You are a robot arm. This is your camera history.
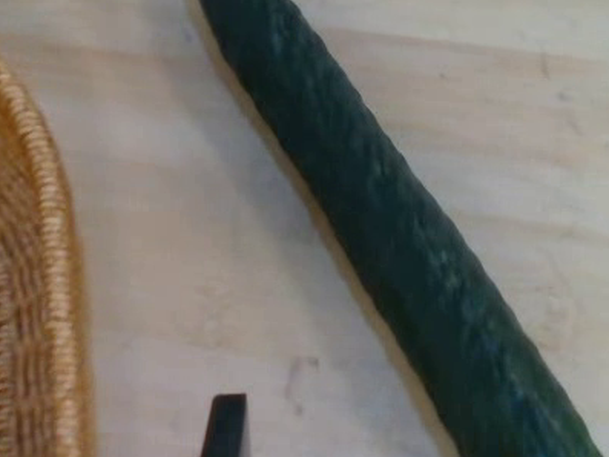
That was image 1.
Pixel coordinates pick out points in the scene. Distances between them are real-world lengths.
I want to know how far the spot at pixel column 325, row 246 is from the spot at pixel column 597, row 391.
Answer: 11.5 cm
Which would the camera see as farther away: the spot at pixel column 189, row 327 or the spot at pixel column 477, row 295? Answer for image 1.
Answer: the spot at pixel column 189, row 327
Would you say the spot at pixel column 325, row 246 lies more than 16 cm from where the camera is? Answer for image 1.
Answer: yes
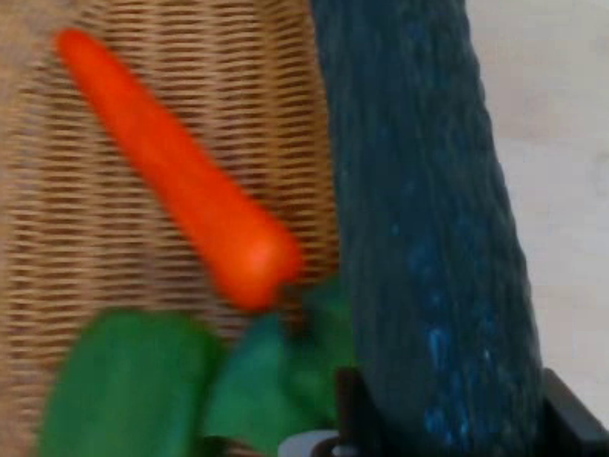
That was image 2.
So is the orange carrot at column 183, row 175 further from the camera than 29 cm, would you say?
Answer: yes
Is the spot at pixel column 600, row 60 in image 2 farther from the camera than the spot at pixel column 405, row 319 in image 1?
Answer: yes
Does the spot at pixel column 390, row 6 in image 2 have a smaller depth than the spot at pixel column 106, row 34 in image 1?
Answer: yes
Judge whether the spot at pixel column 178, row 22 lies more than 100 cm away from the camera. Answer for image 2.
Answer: no
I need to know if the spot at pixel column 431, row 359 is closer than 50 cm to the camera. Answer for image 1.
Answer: yes
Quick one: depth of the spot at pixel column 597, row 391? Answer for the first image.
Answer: 33.7 cm
